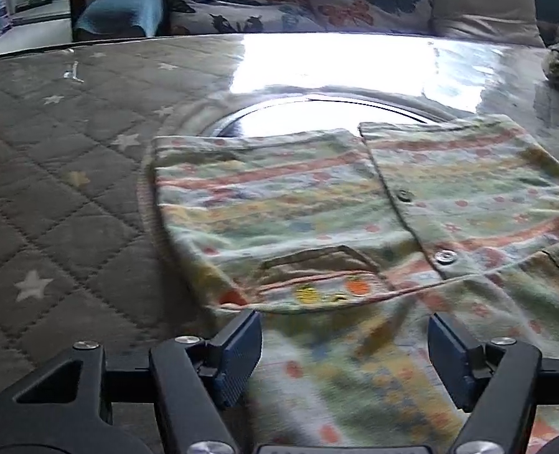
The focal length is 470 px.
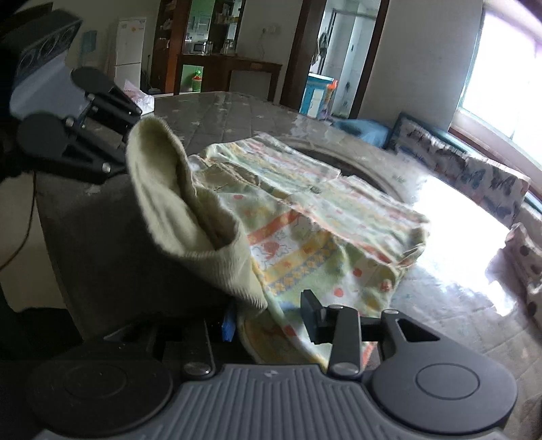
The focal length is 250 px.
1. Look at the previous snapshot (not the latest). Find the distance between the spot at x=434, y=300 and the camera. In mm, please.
220 mm
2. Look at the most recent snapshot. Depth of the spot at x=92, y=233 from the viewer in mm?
192 mm
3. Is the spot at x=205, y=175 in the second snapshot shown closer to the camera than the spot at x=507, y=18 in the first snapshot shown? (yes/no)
yes
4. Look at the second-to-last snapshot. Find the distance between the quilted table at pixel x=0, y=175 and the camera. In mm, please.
322 mm
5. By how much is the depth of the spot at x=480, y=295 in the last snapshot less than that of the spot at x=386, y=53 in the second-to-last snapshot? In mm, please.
346 mm
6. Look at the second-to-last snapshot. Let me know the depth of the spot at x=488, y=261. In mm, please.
262 mm
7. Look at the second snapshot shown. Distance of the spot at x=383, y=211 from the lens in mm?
333 mm
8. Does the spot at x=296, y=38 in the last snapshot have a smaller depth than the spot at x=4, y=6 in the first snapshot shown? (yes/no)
yes
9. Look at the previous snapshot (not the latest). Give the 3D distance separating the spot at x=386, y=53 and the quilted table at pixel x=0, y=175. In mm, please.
489 mm
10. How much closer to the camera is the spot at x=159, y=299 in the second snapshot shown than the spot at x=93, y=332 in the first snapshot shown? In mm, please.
57 mm
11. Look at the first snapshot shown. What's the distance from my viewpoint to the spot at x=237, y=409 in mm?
193 mm
